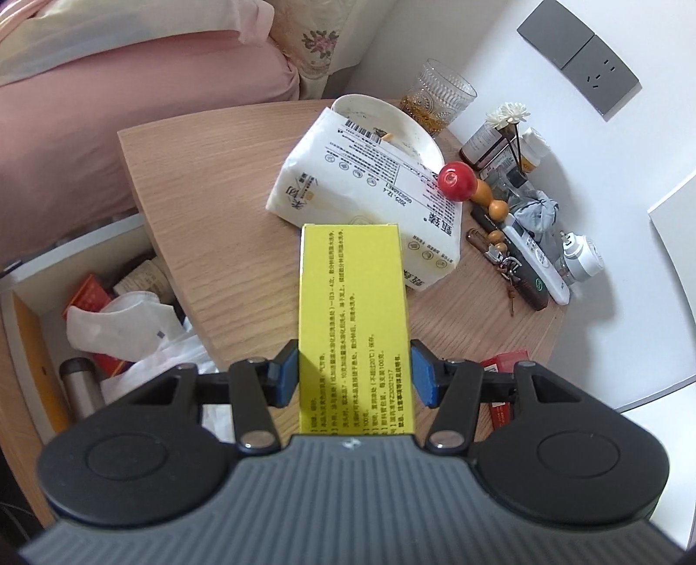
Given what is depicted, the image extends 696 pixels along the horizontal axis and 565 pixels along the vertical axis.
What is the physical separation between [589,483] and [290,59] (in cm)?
58.9

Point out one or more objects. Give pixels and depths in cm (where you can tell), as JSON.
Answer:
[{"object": "remote", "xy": [535, 261], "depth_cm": 36.3}, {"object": "long yellow box", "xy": [353, 313], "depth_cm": 12.7}, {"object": "white tissue pack", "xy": [361, 191], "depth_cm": 20.2}, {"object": "glass", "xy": [440, 96]}, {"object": "steel flask", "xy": [81, 387]}, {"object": "drawer", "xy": [26, 304]}]

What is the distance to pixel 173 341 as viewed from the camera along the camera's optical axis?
0.24 meters

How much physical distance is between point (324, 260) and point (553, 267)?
0.38 metres

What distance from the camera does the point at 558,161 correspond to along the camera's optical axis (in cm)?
38.7

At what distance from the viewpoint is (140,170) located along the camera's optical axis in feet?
0.65

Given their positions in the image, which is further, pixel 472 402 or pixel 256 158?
pixel 256 158

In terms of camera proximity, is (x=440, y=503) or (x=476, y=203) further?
(x=476, y=203)

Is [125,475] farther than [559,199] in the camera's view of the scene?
No

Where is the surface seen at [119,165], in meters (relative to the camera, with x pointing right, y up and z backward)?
(-0.292, 0.131, -0.313)

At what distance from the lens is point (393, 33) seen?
17.79 inches

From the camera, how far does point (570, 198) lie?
39.6cm

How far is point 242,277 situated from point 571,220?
0.46 metres

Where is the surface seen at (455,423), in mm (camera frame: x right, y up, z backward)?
(22, -33, -62)

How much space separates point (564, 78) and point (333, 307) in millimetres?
459

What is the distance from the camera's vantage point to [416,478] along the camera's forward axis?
0.155 ft

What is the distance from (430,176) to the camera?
0.25m

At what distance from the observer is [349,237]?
133 mm
